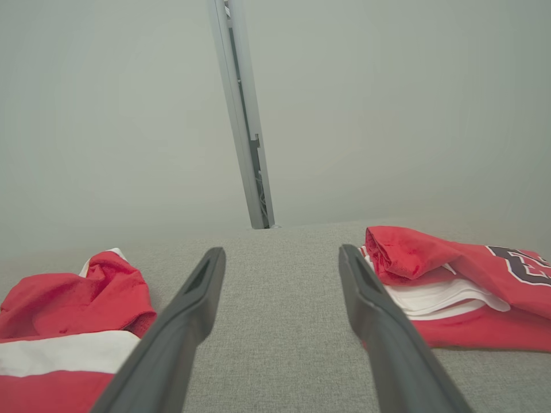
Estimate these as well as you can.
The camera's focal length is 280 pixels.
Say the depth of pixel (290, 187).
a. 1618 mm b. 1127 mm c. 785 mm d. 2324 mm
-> c
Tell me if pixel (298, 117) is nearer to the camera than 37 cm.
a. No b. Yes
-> a
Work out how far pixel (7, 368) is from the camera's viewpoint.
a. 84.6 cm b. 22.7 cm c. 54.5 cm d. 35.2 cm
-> b
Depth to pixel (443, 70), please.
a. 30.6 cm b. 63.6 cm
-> b
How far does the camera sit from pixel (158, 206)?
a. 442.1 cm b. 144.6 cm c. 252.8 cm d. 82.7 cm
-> d
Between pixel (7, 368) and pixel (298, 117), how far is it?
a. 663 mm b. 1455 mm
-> a
